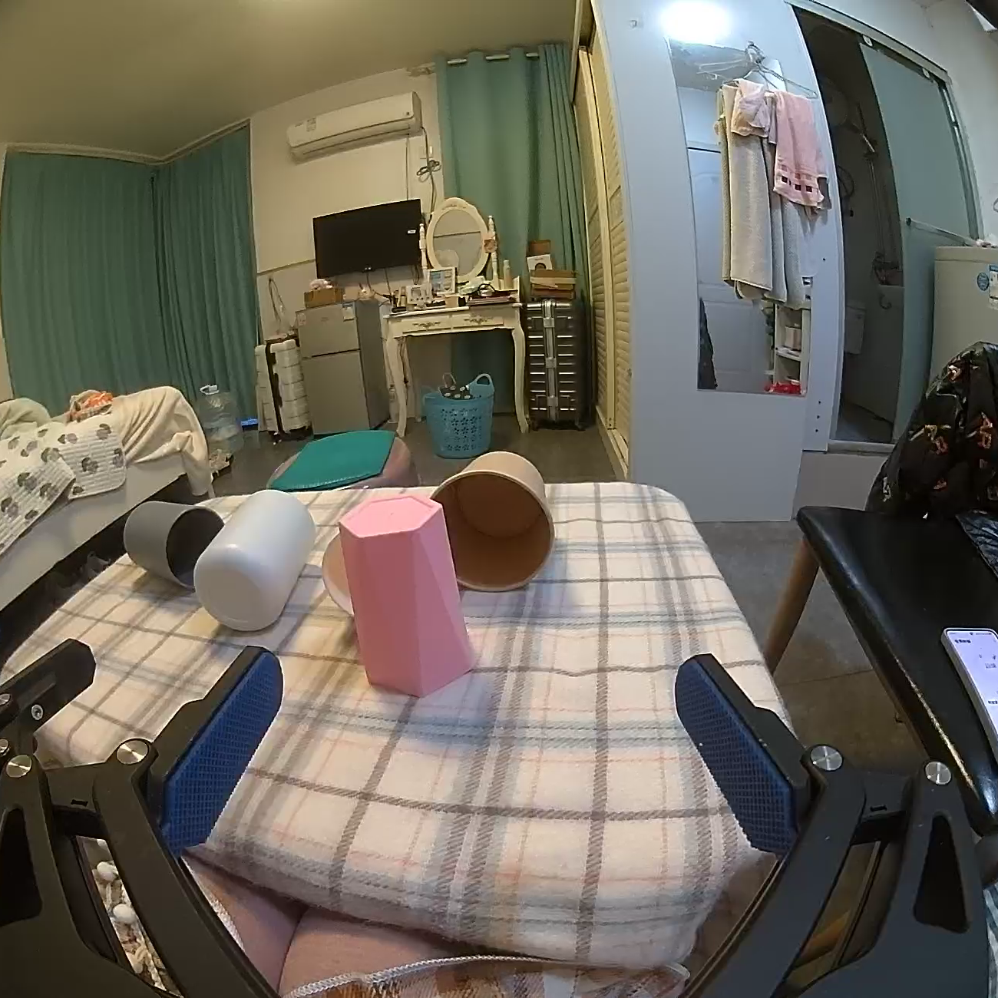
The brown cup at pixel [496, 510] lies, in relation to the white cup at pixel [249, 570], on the right side of it in the image.
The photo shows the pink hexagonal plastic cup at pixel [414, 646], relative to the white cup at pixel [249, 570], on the right.
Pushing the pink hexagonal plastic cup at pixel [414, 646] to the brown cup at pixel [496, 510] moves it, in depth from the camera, farther
